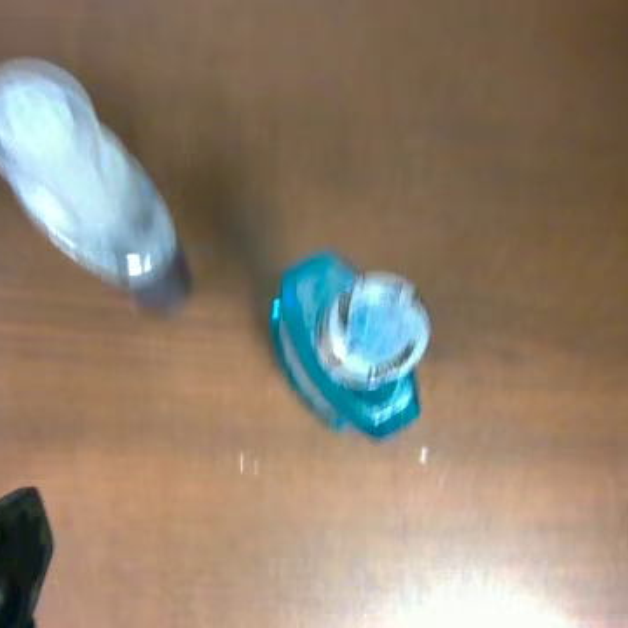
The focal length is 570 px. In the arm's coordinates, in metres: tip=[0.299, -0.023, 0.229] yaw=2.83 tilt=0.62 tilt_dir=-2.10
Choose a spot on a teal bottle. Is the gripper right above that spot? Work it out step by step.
Teal bottle: pixel (351, 342)
Spot straight below the gripper: (257, 444)
Error right in the image ≈ 0.019 m
Error up in the image ≈ 0.039 m
Image right, in the arm's axes = (cos(yaw), sin(yaw)) = (cos(2.83), sin(2.83)) = (-0.952, 0.307)
Image up, in the arm's axes = (-sin(yaw), cos(yaw)) = (-0.307, -0.952)
Move = error right × image right + error up × image up = 0.019 × (-0.952, 0.307) + 0.039 × (-0.307, -0.952) = (-0.030, -0.031) m
Goal = tip + move = (0.299, -0.023) + (-0.030, -0.031) = (0.269, -0.054) m
Length of the move = √((-0.030)² + (-0.031)²) = 0.043 m
Lined up (within 0.02 m)? 0.043 ≥ 0.02, so no
